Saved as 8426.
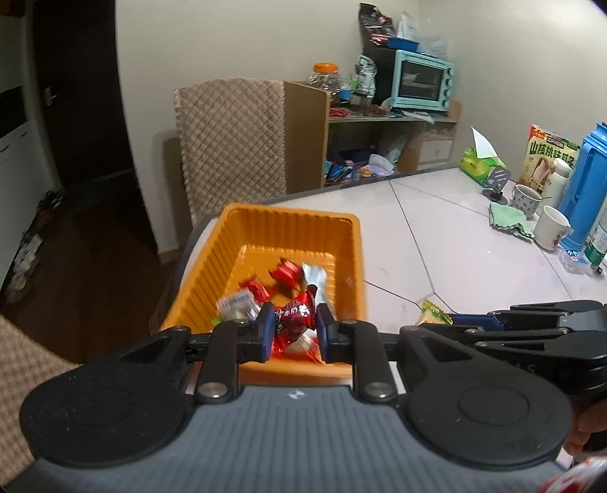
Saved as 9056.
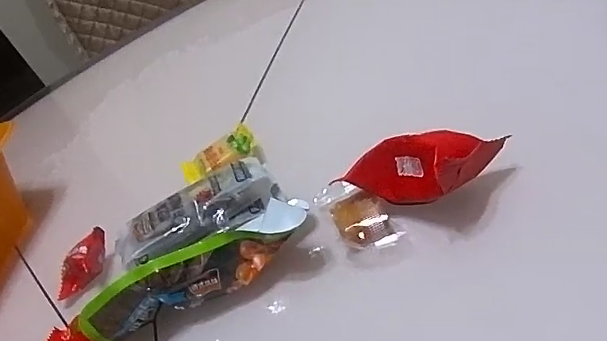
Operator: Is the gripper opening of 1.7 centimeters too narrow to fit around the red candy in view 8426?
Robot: Yes.
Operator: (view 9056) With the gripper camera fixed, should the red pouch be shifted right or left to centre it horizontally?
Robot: Left.
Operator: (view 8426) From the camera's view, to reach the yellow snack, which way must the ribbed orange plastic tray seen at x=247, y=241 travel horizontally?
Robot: Right.
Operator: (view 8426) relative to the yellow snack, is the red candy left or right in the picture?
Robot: Left.
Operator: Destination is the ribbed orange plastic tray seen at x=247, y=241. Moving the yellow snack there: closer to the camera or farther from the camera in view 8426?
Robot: Farther.
